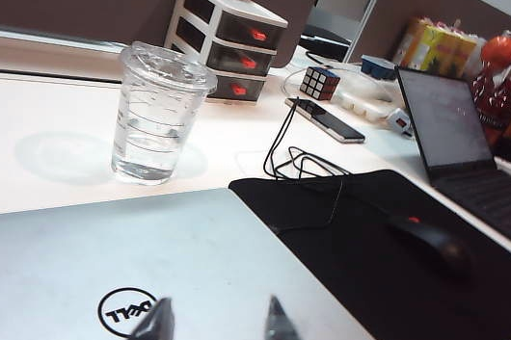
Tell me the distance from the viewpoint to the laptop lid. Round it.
Close to 28 centimeters.
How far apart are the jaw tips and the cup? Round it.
It measures 33 centimeters.
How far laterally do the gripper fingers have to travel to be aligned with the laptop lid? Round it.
Estimate: 13 centimeters to the left.
